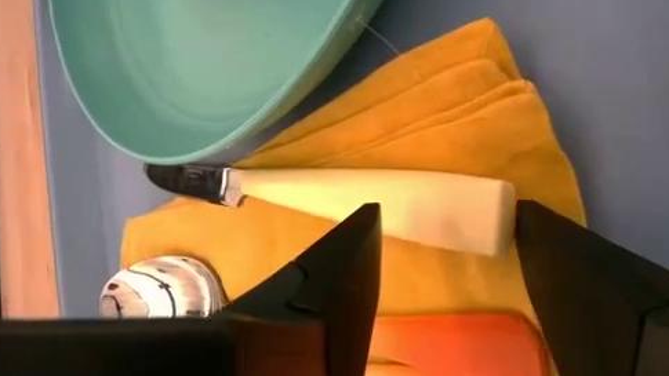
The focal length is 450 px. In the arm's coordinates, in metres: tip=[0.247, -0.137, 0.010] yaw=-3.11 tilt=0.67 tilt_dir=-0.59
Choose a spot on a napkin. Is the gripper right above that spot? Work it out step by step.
Napkin: at (426, 154)
Where the gripper would land: (443, 215)
Offset right in the image ~ -0.010 m
Offset up in the image ~ 0.015 m
Image right, in the arm's axes = (cos(yaw), sin(yaw)) = (cos(-3.11), sin(-3.11)) = (-1.000, -0.032)
Image up, in the arm's axes = (-sin(yaw), cos(yaw)) = (0.032, -1.000)
Move = offset right * image right + offset up * image up = -0.010 * (-1.000, -0.032) + 0.015 * (0.032, -1.000) = (0.010, -0.015) m
Target = tip + move = (0.247, -0.137) + (0.010, -0.015) = (0.257, -0.152) m
Distance to move = sqrt(0.010**2 + (-0.015)**2) = 0.018 m
Lined up (within 0.02 m)? 0.018 < 0.02, so yes
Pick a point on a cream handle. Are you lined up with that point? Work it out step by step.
Cream handle: at (420, 204)
Where the gripper would land: (443, 215)
Offset right in the image ~ -0.006 m
Offset up in the image ~ 0.002 m
Image right, in the arm's axes = (cos(yaw), sin(yaw)) = (cos(-3.11), sin(-3.11)) = (-1.000, -0.032)
Image up, in the arm's axes = (-sin(yaw), cos(yaw)) = (0.032, -1.000)
Move = offset right * image right + offset up * image up = -0.006 * (-1.000, -0.032) + 0.002 * (0.032, -1.000) = (0.006, -0.002) m
Target = tip + move = (0.247, -0.137) + (0.006, -0.002) = (0.253, -0.139) m
Distance to move = sqrt(0.006**2 + (-0.002)**2) = 0.006 m
Lined up (within 0.02 m)? 0.006 < 0.02, so yes
